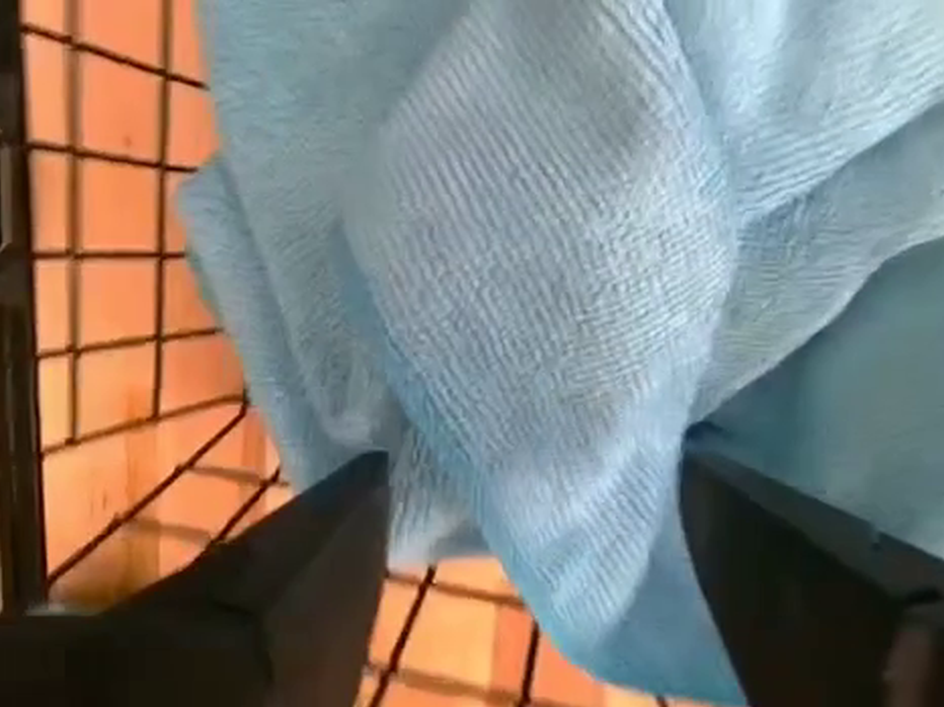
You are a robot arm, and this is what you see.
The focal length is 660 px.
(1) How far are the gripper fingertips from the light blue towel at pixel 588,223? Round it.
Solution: About 4 cm
